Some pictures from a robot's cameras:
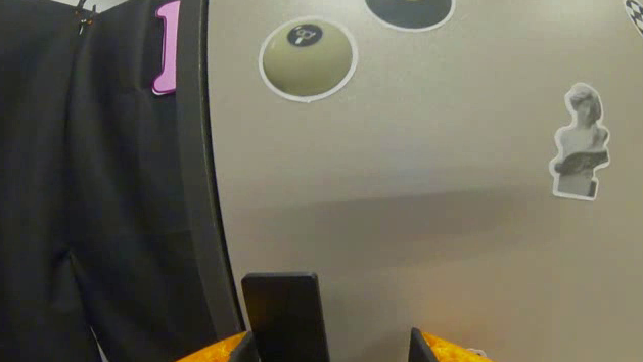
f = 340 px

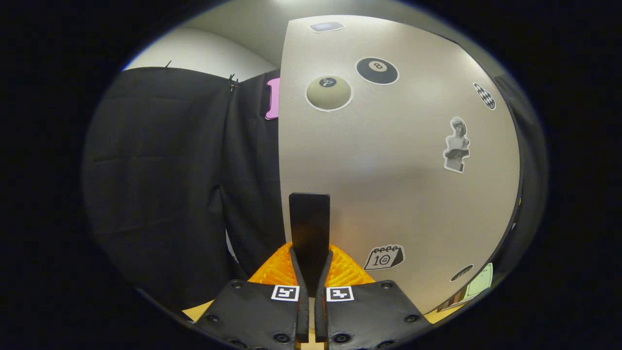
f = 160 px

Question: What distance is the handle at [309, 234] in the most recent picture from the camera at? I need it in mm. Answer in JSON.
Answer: {"estimate_mm": 115}

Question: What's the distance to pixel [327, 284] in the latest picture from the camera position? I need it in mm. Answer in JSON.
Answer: {"estimate_mm": 74}

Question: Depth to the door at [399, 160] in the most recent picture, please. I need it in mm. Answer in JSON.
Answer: {"estimate_mm": 133}

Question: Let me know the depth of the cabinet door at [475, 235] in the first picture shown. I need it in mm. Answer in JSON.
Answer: {"estimate_mm": 136}

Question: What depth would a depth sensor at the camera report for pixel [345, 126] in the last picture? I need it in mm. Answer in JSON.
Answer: {"estimate_mm": 143}

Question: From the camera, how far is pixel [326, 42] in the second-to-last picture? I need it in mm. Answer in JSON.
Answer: {"estimate_mm": 144}

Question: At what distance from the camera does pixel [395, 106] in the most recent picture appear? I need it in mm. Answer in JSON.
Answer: {"estimate_mm": 126}

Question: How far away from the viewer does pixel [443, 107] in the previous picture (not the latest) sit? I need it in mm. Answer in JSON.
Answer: {"estimate_mm": 137}

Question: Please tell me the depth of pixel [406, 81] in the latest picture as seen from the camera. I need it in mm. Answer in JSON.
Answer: {"estimate_mm": 117}

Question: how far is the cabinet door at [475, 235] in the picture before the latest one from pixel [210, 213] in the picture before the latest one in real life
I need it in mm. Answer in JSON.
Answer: {"estimate_mm": 127}

